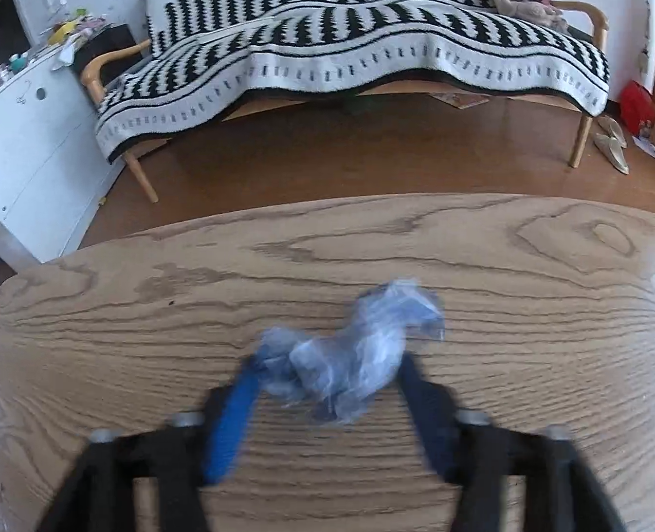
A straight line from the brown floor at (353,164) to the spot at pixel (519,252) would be 0.854 m long.
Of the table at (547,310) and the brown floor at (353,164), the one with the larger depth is the brown floor.
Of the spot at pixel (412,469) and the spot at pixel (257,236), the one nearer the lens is the spot at pixel (412,469).
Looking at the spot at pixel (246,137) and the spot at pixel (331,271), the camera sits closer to the spot at pixel (331,271).
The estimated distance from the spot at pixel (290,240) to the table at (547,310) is 0.149 m.
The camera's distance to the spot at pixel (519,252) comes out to 0.143 m.
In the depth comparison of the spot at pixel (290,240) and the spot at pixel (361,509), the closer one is the spot at pixel (361,509).
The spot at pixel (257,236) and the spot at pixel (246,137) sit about 1.177 m from each other.
